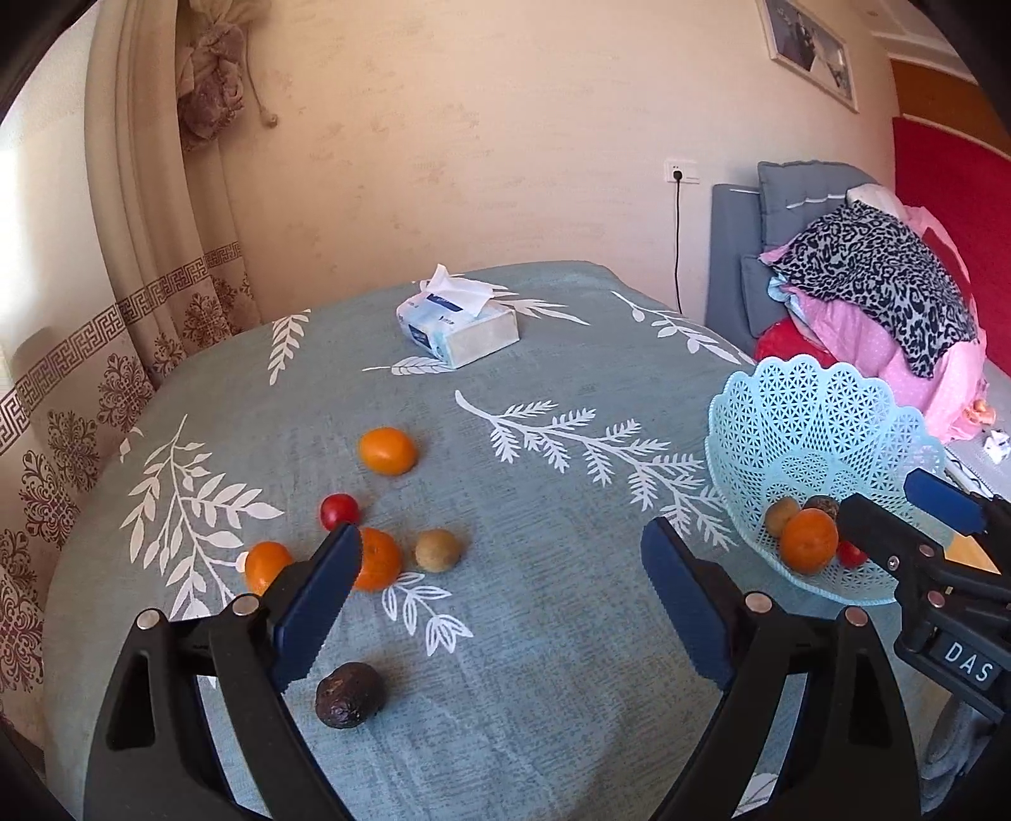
would the tissue pack travel farther from the camera or closer to it on its way to the dark brown wrinkled fruit @ (352,694)? closer
Looking at the tan round fruit @ (436,551), would the dark brown wrinkled fruit @ (352,694) have to come closer to the camera or go farther from it to end up there? farther
Does the tan round fruit @ (436,551) span less than 5.9 centimetres in width? yes
If a person carried the red tomato-like fruit @ (339,508) to the tissue pack, would they be moving it farther from the camera or closer to the camera? farther
